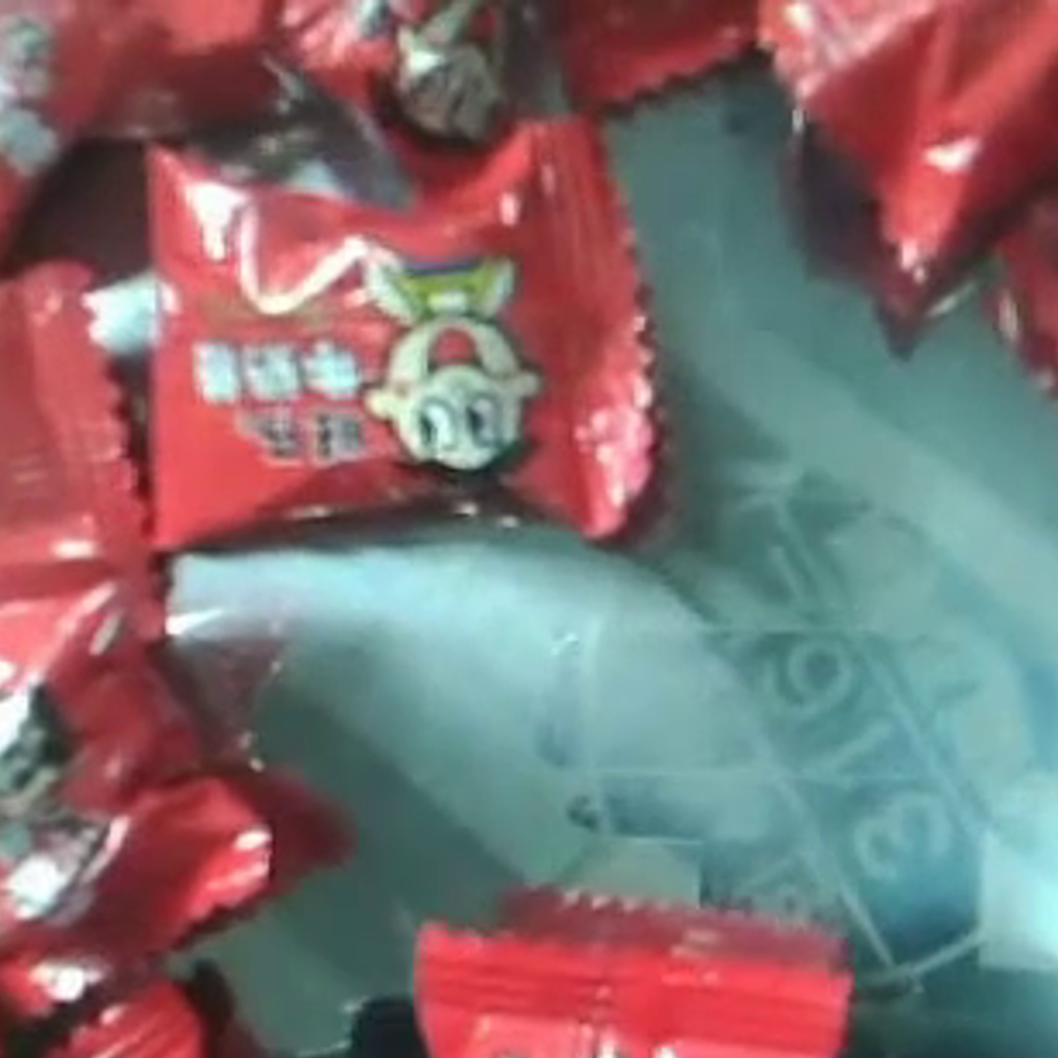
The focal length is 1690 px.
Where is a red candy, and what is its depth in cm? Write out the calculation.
Position in the image: (360, 360)
Edge pixels: (160, 339), (639, 327)
Apparent size = √((639 − 160)² + (339 − 327)²) = 479 px
Actual size ≈ 3.6 cm
Distance from the camera = focal length × actual size / apparent size = 1690 × 3.6 / 479 = 12.7 cm
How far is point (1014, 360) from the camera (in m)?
0.129
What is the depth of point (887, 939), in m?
0.131
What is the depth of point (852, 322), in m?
0.131
